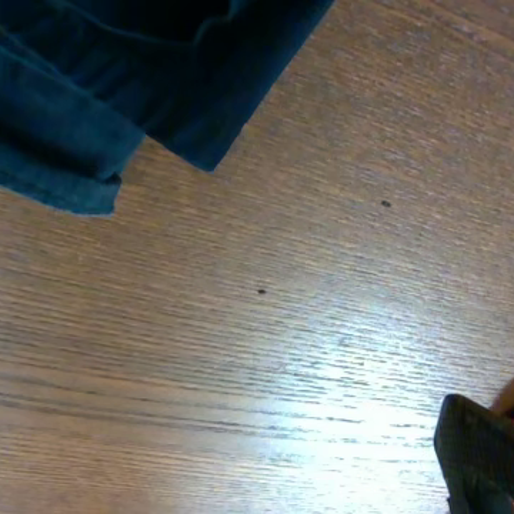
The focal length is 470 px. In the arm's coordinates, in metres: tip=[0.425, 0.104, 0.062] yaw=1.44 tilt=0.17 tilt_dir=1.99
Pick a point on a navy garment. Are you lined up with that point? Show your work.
Navy garment: pixel (19, 90)
Going straight down, the gripper lands at: (184, 281)
Error right in the picture ≈ -0.037 m
Error up in the picture ≈ 0.063 m
Picture right, in the arm's axes = (cos(yaw), sin(yaw)) = (cos(1.44), sin(1.44)) = (0.130, 0.991)
Picture up, in the arm's axes = (-sin(yaw), cos(yaw)) = (-0.991, 0.130)
Move = error right × picture right + error up × picture up = -0.037 × (0.130, 0.991) + 0.063 × (-0.991, 0.130) = (-0.067, -0.028) m
Goal = tip + move = (0.425, 0.104) + (-0.067, -0.028) = (0.358, 0.076) m
Distance to move = √((-0.067)² + (-0.028)²) = 0.073 m
Lined up (within 0.02 m)? 0.073 ≥ 0.02, so no
